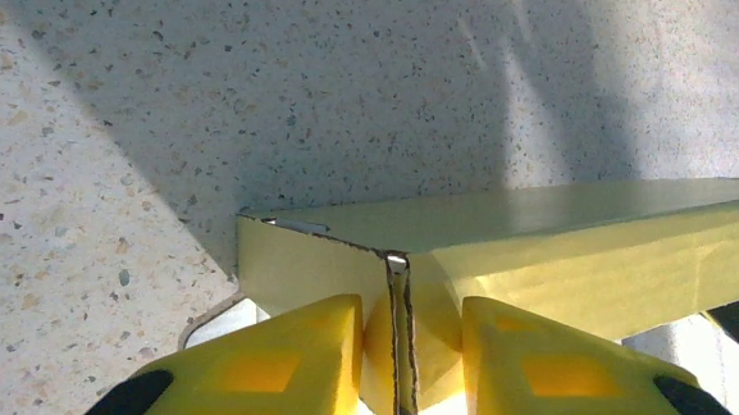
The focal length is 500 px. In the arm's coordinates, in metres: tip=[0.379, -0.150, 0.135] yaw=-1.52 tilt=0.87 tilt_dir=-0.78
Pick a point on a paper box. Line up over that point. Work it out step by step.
Paper box: pixel (570, 244)
Spot straight below the gripper: (410, 323)
Gap right in the image ≈ 0.039 m
Gap up in the image ≈ 0.012 m
Image right, in the arm's axes = (cos(yaw), sin(yaw)) = (cos(-1.52), sin(-1.52)) = (0.051, -0.999)
Image up, in the arm's axes = (-sin(yaw), cos(yaw)) = (0.999, 0.051)
Move = gap right × image right + gap up × image up = 0.039 × (0.051, -0.999) + 0.012 × (0.999, 0.051) = (0.014, -0.038) m
Target = tip + move = (0.379, -0.150) + (0.014, -0.038) = (0.393, -0.188) m
Length of the move = √(0.014² + (-0.038)²) = 0.040 m
Already lined up (within 0.02 m)? 0.040 ≥ 0.02, so no
